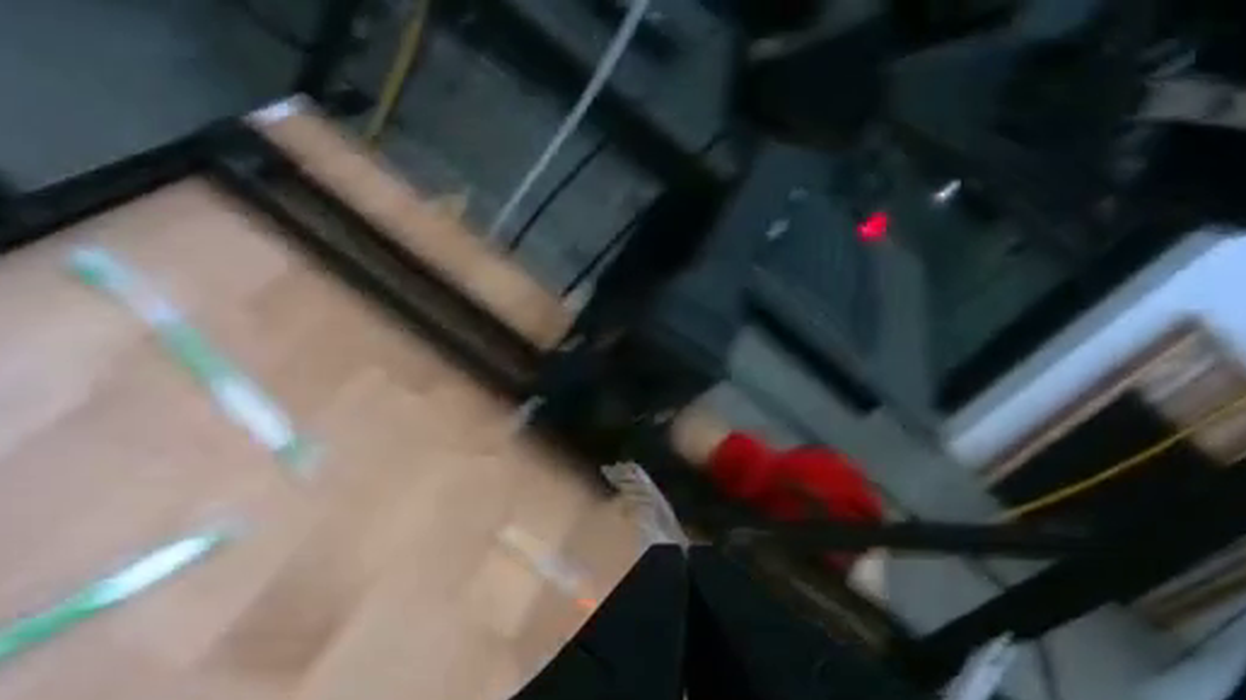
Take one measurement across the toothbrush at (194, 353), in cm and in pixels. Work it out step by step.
Actual size ~ 20.2 cm
Edges: (82, 248), (313, 464)
Size in the image = sqrt((313 - 82)**2 + (464 - 248)**2) = 316 px
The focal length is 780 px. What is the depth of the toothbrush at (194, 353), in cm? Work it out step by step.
Distance from the camera = focal length * actual size / size in the image = 780 * 20.2 / 316 = 49.9 cm
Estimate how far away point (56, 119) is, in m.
1.713
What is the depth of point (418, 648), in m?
0.456
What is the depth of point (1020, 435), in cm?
339.7
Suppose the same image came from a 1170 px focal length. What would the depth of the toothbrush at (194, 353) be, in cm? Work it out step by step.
Distance from the camera = focal length * actual size / size in the image = 1170 * 20.2 / 316 = 74.8 cm
